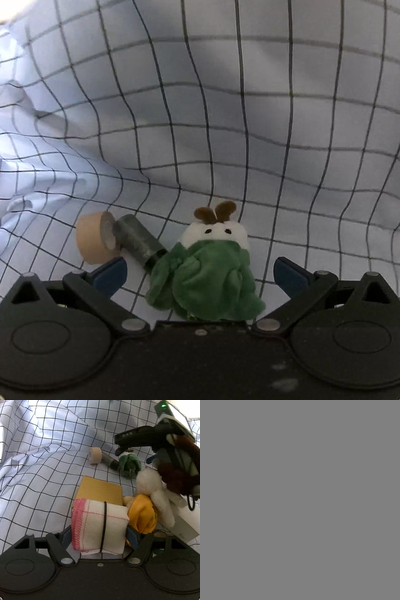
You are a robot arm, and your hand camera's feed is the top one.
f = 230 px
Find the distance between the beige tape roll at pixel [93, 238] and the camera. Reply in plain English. 0.165 m.
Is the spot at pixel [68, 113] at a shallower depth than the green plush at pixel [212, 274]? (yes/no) No
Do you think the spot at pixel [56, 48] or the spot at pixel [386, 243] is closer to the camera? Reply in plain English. It looks like the spot at pixel [56, 48] is nearer.
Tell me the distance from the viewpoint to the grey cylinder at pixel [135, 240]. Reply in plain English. Roughly 0.184 m from the viewpoint.
